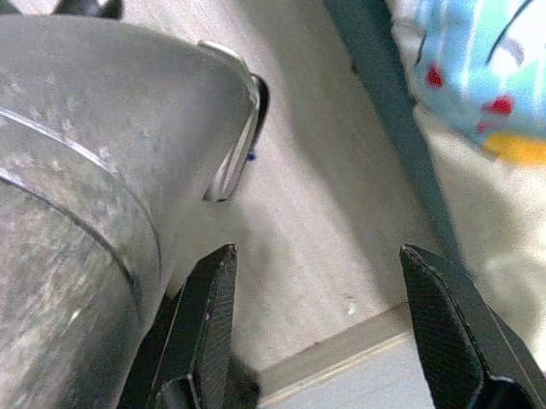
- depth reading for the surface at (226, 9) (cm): 55.6
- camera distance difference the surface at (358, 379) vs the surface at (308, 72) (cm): 13.5
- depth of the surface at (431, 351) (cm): 9.0
